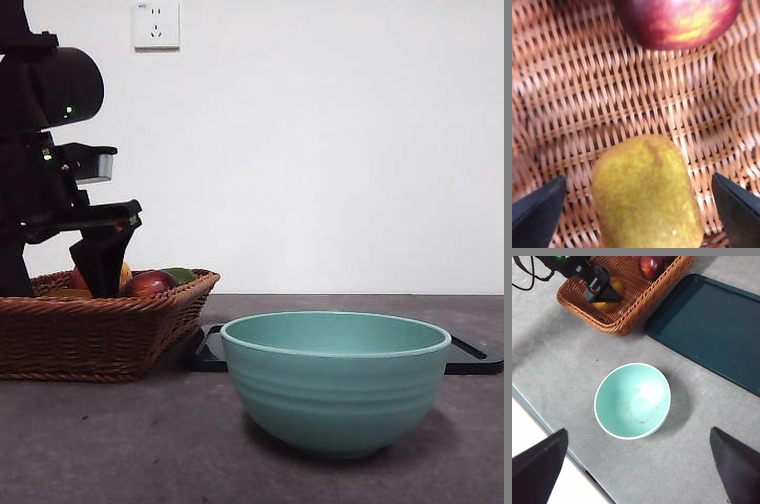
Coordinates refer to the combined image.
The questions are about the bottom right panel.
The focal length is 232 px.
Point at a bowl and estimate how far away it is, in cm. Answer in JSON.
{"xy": [632, 401], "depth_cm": 40.5}
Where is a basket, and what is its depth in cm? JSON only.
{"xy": [625, 302], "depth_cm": 48.9}
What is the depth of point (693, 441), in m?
0.349
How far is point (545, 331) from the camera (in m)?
0.538
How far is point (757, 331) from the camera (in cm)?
38.7
